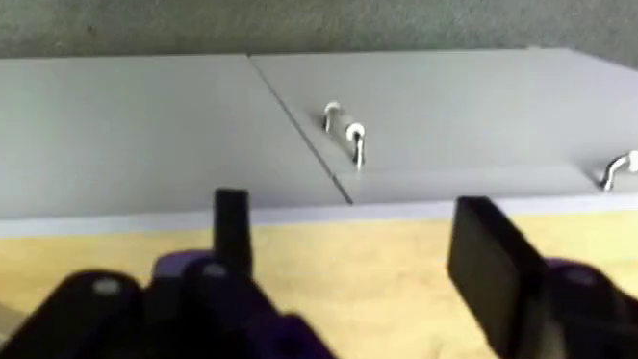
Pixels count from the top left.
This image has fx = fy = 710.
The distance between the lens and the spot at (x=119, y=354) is 0.108 m.
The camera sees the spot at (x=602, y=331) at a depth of 0.109 m.
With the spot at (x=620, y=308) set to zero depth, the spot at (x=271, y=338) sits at -0.025 m.
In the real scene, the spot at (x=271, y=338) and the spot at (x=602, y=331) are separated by 0.048 m, point to point.
